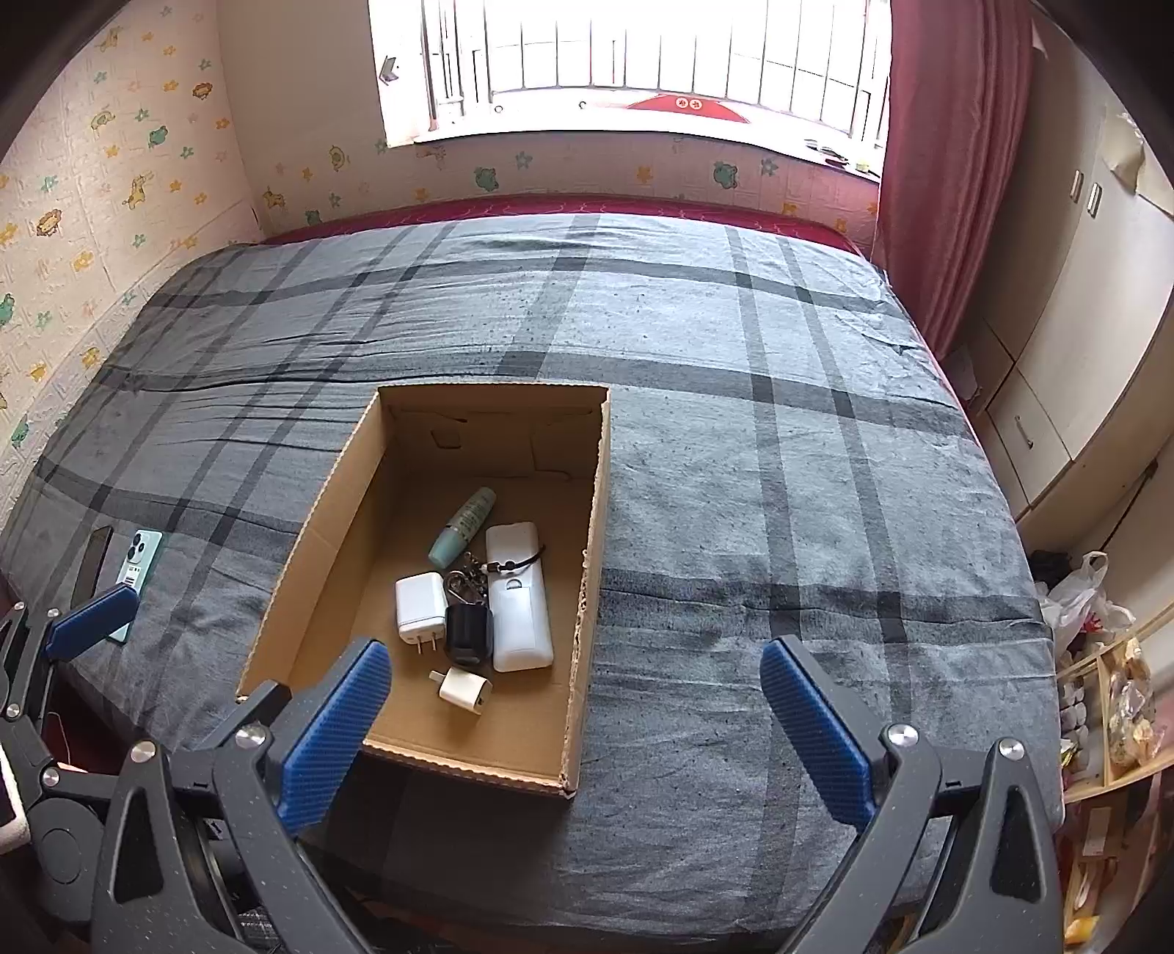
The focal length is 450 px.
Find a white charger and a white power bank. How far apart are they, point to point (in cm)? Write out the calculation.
White charger: pixel (422, 607), depth ≈ 34.4 cm
White power bank: pixel (519, 599), depth ≈ 35.4 cm
Gap in the image plane ≈ 7.9 cm
Depth gap = 35.4 - 34.4 = 1.0 cm
Straight-line distance = √(gap in the image plane² + depth gap²) = √(7.9² + 1.0²) = 8.0 cm
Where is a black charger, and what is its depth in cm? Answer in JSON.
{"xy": [469, 635], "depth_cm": 31.9}
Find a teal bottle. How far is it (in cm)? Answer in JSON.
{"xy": [461, 528], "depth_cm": 39.4}
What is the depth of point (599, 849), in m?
0.25
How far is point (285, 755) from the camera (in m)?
0.06
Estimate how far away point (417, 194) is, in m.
1.15
